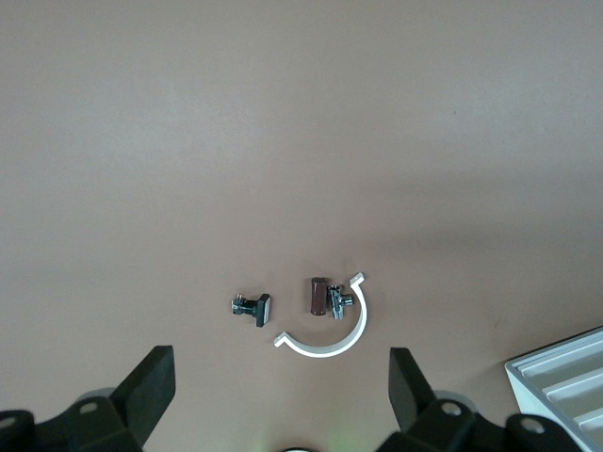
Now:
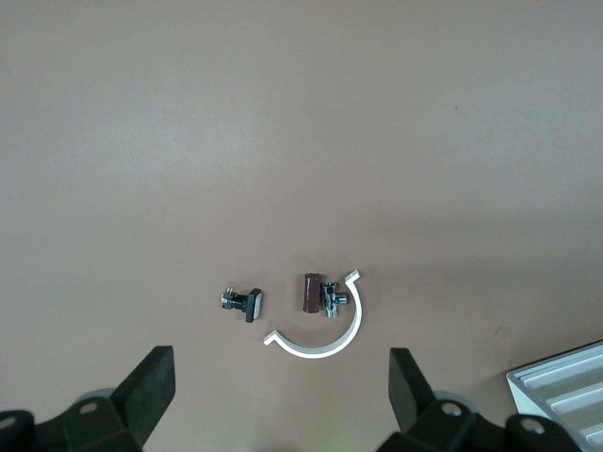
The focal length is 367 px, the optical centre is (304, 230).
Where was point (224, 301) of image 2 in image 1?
[235, 307]
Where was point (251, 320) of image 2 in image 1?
[261, 325]
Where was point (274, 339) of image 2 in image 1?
[284, 341]
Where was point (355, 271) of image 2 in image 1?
[360, 274]
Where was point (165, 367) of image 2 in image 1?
on the gripper
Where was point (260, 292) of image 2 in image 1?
[269, 297]
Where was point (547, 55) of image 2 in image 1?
[544, 57]
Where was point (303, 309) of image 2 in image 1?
[311, 311]
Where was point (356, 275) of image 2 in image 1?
[361, 278]
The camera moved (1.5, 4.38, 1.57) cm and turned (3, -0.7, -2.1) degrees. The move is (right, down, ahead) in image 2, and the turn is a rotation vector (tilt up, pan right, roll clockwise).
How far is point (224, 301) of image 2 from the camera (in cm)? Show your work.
Same point in image 1: (235, 307)
Lens distortion: small
Corrected for the turn = (235, 307) rotated by (-3, 0.7, 2.1) degrees = (236, 325)
Shift in y = 325 - 301 = 24 px
Pixels from centre = 325 - 230 = 95 px
Depth = (focal length · move down - pixels from centre · move ahead) / shift = (367 · 4.38 - 95 · 1.57) / 24 = (1607.46 - 149.15) / 24 = 1458.31 / 24 = 60.8 cm
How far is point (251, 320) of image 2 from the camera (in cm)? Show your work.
Same point in image 1: (261, 325)
Lens distortion: small
Corrected for the turn = (261, 325) rotated by (-3, 0.7, 2.1) degrees = (261, 344)
Shift in y = 344 - 320 = 24 px
Pixels from centre = 344 - 230 = 114 px
Depth = (focal length · move down - pixels from centre · move ahead) / shift = (367 · 4.38 - 114 · 1.57) / 24 = (1607.46 - 178.98) / 24 = 1428.48 / 24 = 59.5 cm
